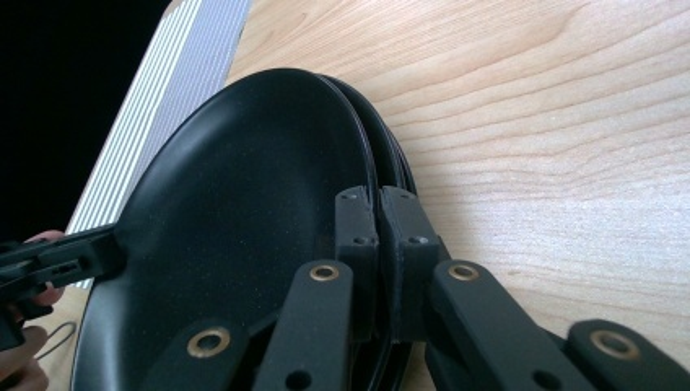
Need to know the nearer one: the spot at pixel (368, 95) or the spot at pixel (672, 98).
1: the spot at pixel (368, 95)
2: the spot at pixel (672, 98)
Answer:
2
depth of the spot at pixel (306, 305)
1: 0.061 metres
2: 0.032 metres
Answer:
1
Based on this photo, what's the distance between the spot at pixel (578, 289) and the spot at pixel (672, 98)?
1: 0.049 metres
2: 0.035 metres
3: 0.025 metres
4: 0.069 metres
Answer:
4
